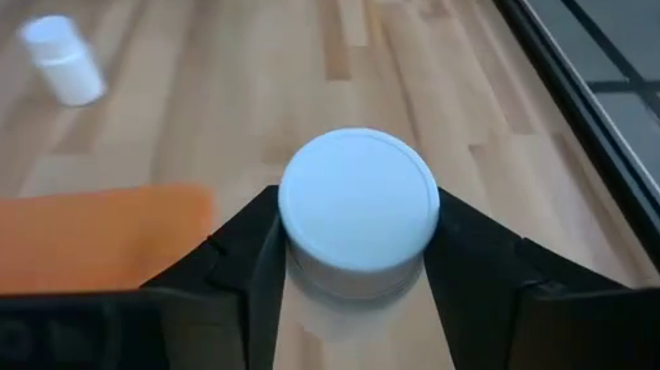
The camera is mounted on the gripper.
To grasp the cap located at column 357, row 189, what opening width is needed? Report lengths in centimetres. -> 3.4 centimetres
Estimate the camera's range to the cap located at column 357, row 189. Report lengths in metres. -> 0.092 metres
